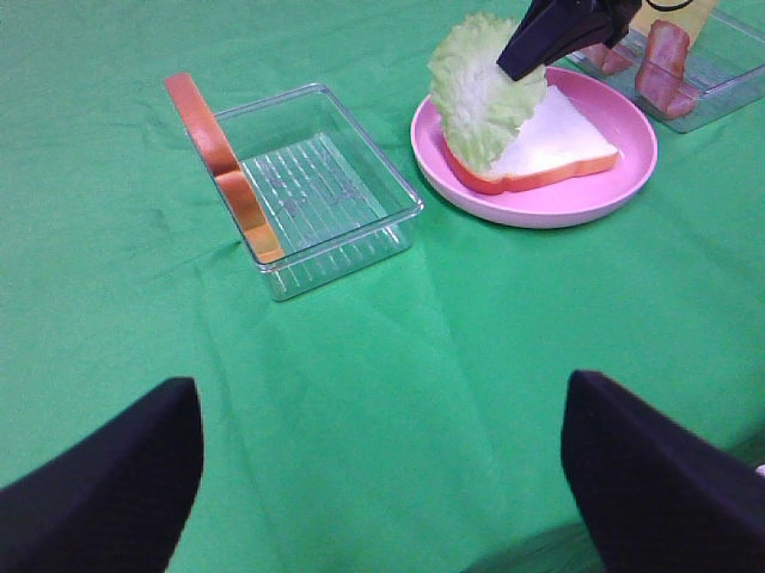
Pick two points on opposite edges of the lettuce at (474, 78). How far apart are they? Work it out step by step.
Actual size: about 9.0 cm
Edge pixels: (437, 46), (523, 122)
Size in the image = sqrt((523 - 437)^2 + (122 - 46)^2) = 115 px
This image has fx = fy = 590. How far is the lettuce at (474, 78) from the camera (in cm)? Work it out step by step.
Distance = focal length * actual size / size in the image = 590 * 9.0 / 115 = 46.2 cm
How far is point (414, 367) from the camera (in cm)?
40.4
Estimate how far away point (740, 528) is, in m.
0.067
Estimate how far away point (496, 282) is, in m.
0.450
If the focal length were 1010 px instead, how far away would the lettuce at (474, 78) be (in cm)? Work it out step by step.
Distance = focal length * actual size / size in the image = 1010 * 9.0 / 115 = 79.0 cm
